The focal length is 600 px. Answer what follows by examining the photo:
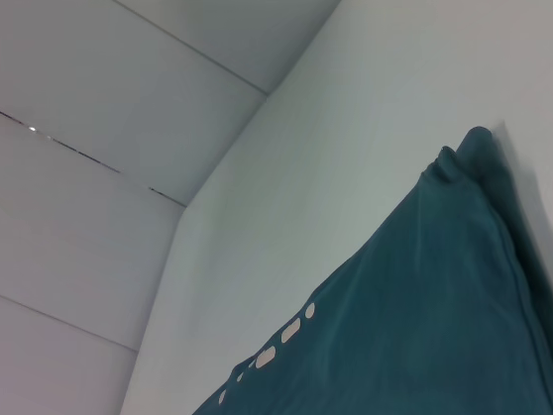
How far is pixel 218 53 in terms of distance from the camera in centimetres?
108.1

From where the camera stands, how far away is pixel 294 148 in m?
0.841

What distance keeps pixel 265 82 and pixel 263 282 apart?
0.531m

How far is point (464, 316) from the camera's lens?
1.077ft

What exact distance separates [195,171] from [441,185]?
953 mm

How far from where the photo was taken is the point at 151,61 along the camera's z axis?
109.9cm

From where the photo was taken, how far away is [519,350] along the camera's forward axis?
0.289m

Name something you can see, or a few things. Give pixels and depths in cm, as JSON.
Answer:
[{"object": "pale wall", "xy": [98, 125], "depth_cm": 120.9}, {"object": "shirt", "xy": [424, 353], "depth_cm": 34.2}]

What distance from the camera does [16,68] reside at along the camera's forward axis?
1121 mm

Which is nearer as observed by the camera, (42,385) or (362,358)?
(362,358)

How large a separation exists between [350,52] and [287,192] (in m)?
0.214

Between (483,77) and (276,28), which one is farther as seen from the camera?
(276,28)

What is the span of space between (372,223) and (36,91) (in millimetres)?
868

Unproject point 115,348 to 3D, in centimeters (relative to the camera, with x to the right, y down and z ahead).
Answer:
(-30.0, 26.2, 111.7)

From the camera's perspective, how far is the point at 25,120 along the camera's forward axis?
3.958ft

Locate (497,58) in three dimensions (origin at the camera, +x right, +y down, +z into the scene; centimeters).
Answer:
(16.8, -11.3, 46.5)

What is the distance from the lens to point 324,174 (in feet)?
2.238

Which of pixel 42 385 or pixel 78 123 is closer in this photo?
pixel 42 385
